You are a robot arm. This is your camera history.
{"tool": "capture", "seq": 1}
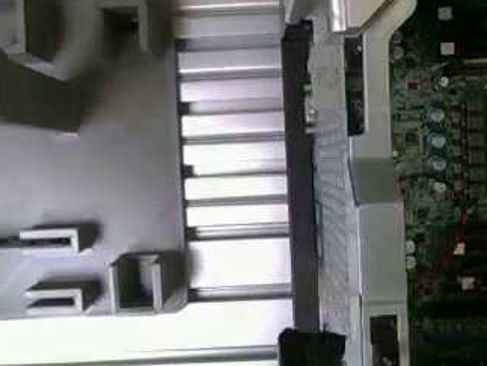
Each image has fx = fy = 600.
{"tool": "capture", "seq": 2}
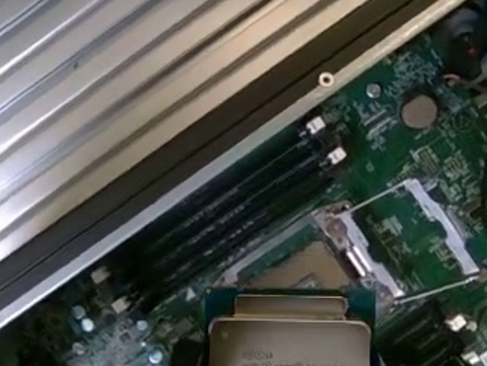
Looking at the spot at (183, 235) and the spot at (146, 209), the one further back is the spot at (183, 235).
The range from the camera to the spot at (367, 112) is 343 mm.
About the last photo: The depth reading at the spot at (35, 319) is 357 mm.
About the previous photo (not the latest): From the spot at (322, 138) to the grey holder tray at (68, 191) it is 166 mm.
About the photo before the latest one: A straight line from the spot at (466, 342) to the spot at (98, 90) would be 270 mm long.
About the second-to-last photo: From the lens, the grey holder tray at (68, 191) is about 367 mm away.
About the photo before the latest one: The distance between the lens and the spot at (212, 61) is 368 mm.
